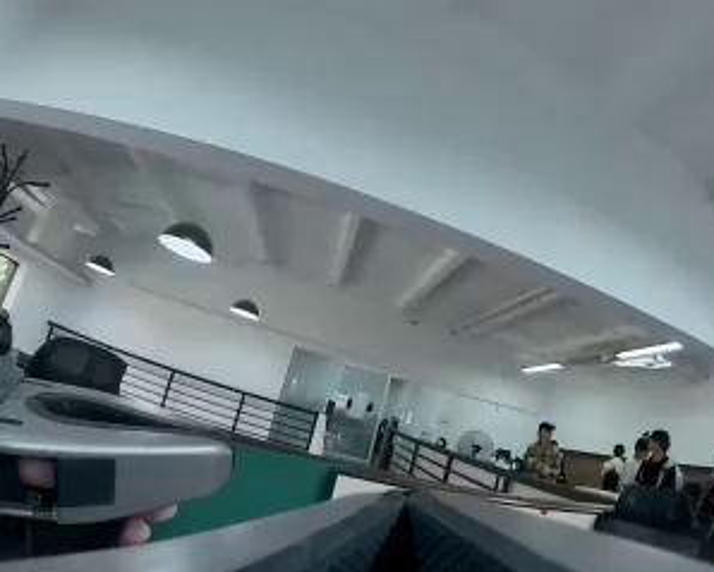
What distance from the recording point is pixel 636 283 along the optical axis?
68.13 inches

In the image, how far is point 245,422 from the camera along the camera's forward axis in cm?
572.6

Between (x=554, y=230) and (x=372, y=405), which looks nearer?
(x=554, y=230)

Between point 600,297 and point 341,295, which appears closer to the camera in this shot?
point 600,297

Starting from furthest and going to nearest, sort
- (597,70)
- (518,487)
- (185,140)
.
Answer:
(518,487) > (597,70) > (185,140)

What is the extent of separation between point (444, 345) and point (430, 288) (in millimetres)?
1529

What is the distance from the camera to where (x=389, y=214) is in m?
1.688

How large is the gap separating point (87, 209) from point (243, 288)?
9.993 ft

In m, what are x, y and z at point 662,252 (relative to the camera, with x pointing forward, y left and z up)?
(1.844, -1.931, 0.254)

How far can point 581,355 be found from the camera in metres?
5.091

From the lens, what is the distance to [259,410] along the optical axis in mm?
5812

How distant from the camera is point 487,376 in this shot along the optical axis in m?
6.414

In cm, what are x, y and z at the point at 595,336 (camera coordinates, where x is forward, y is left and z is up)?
(485.7, -368.2, -74.1)

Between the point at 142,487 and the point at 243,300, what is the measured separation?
617.0 centimetres

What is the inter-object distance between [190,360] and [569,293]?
226.18 inches

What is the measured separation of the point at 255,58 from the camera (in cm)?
176.5

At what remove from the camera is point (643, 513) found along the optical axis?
1072 mm

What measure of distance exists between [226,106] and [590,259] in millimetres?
2012

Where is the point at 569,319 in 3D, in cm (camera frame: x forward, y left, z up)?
(491.2, -320.6, -47.6)

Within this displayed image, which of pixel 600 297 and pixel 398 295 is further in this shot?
pixel 398 295

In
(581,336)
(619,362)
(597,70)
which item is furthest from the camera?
(581,336)

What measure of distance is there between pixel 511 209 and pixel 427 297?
441.4cm

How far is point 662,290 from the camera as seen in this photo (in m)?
1.755
